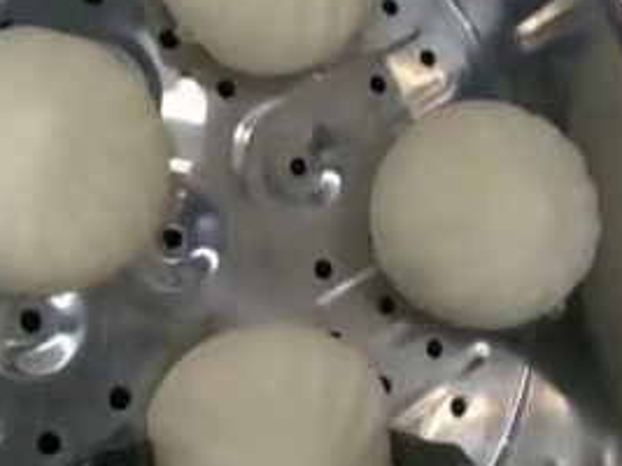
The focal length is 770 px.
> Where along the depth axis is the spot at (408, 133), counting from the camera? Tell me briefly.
About 26.2 cm from the camera.
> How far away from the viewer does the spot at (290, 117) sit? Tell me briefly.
Roughly 27.0 cm from the viewpoint.
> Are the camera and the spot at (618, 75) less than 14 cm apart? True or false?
false
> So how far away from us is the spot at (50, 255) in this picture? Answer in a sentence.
That's 19.8 cm.
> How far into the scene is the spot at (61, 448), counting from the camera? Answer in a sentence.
It's about 22.2 cm away.
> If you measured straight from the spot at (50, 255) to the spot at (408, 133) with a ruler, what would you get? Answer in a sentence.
I get 12.6 cm.
